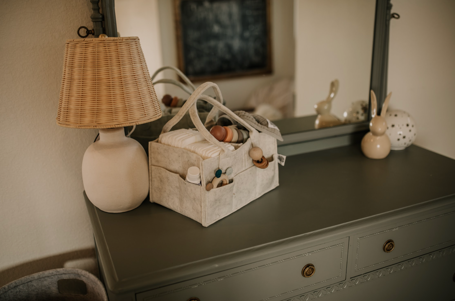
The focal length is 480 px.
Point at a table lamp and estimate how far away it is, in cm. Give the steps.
Location: (108, 110)
Edge pixels: (100, 36), (121, 211)
Apparent size = √((121 − 100)² + (211 − 36)²) = 176 px
Physical size ≈ 41.9 cm
Depth = focal length × physical size ÷ apparent size = 480 × 41.9 ÷ 176 = 114.3 cm
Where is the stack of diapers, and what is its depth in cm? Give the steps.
Location: (191, 143)
Edge pixels: (159, 135), (232, 150)
Apparent size = √((232 − 159)² + (150 − 135)²) = 75 px
Physical size ≈ 19.3 cm
Depth = focal length × physical size ÷ apparent size = 480 × 19.3 ÷ 75 = 123.5 cm
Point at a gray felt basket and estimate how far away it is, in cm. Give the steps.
Location: (183, 159)
Edge pixels: (150, 179), (275, 156)
Apparent size = √((275 − 150)² + (179 − 156)²) = 127 px
Physical size ≈ 33.4 cm
Depth = focal length × physical size ÷ apparent size = 480 × 33.4 ÷ 127 = 126.2 cm
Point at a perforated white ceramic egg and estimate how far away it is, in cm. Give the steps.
Location: (400, 129)
Edge pixels: (397, 110), (403, 149)
Apparent size = √((403 − 397)² + (149 − 110)²) = 39 px
Physical size ≈ 13.6 cm
Depth = focal length × physical size ÷ apparent size = 480 × 13.6 ÷ 39 = 167.4 cm
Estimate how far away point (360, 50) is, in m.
1.652
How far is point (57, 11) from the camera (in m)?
1.333
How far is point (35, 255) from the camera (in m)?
1.520
